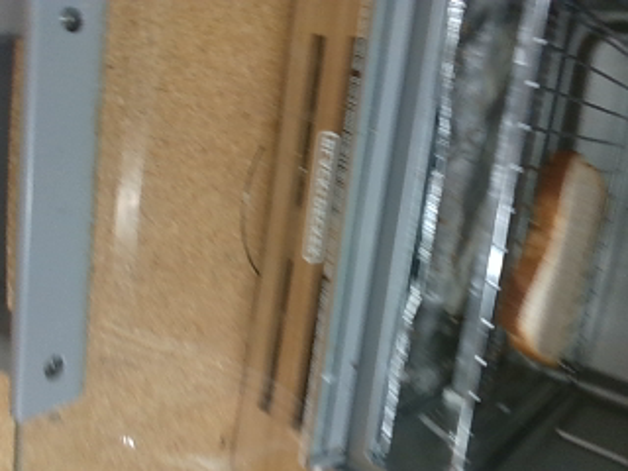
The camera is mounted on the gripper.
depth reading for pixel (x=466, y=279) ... 41 cm
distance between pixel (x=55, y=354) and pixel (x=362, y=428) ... 18 cm
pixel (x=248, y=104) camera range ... 31 cm
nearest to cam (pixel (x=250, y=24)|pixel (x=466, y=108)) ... pixel (x=250, y=24)
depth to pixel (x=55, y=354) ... 19 cm
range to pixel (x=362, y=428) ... 32 cm
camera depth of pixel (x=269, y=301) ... 34 cm
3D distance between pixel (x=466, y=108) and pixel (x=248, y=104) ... 14 cm
